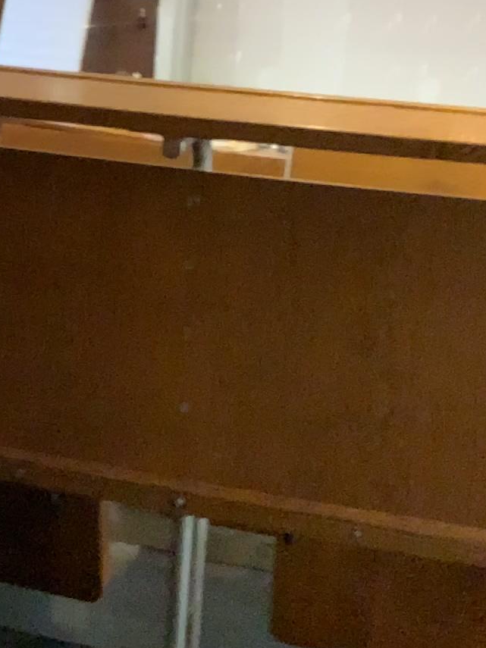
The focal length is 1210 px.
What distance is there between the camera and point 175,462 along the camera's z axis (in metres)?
1.54

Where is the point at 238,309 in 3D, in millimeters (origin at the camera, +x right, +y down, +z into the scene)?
(-6, -18, 1457)

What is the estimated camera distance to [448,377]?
1.44m

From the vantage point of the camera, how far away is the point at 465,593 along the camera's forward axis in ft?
5.38

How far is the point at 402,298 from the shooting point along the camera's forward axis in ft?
4.64

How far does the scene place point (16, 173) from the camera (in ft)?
4.76

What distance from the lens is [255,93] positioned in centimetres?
131

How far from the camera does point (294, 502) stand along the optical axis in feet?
4.99

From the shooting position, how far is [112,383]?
1.53m

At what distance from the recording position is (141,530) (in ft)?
6.45
